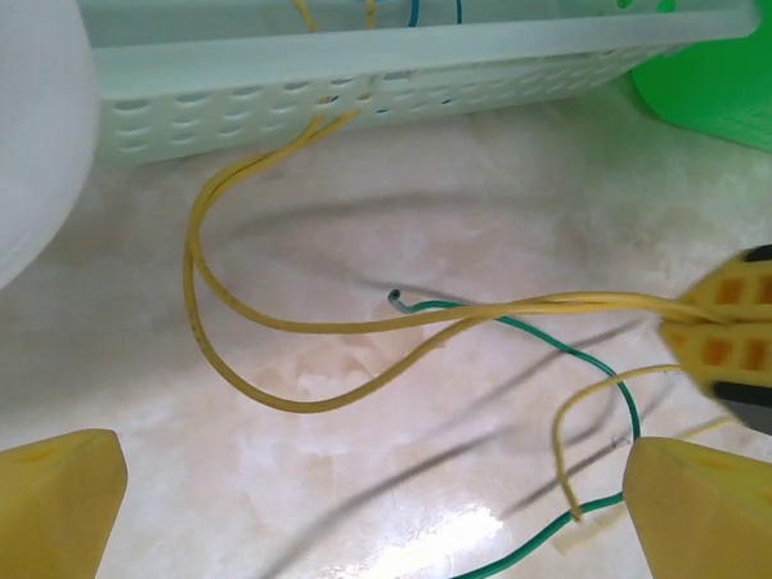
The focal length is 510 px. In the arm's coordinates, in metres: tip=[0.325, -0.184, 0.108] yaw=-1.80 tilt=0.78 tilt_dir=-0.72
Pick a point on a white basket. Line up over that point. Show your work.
White basket: at (209, 61)
Spot straight below the gripper: (262, 423)
Offset right in the image ~ -0.034 m
Offset up in the image ~ 0.078 m
Image right, in the arm's axes = (cos(yaw), sin(yaw)) = (cos(-1.80), sin(-1.80)) = (-0.227, -0.974)
Image up, in the arm's axes = (-sin(yaw), cos(yaw)) = (0.974, -0.227)
Move = offset right * image right + offset up * image up = -0.034 * (-0.227, -0.974) + 0.078 * (0.974, -0.227) = (0.084, 0.015) m
Goal = tip + move = (0.325, -0.184) + (0.084, 0.015) = (0.409, -0.169) m
Length of the move = sqrt(0.084**2 + 0.015**2) = 0.085 m
Lined up already (within 0.02 m)? 0.085 >= 0.02, so no
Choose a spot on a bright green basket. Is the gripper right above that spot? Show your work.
Bright green basket: at (727, 89)
Spot straight below the gripper: (262, 423)
Offset right in the image ~ 0.199 m
Offset up in the image ~ 0.150 m
Image right, in the arm's axes = (cos(yaw), sin(yaw)) = (cos(-1.80), sin(-1.80)) = (-0.227, -0.974)
Image up, in the arm's axes = (-sin(yaw), cos(yaw)) = (0.974, -0.227)
Move = offset right * image right + offset up * image up = 0.199 * (-0.227, -0.974) + 0.150 * (0.974, -0.227) = (0.101, -0.228) m
Goal = tip + move = (0.325, -0.184) + (0.101, -0.228) = (0.426, -0.412) m
Length of the move = sqrt(0.101**2 + (-0.228)**2) = 0.249 m
Lined up (within 0.02 m)? 0.249 >= 0.02, so no
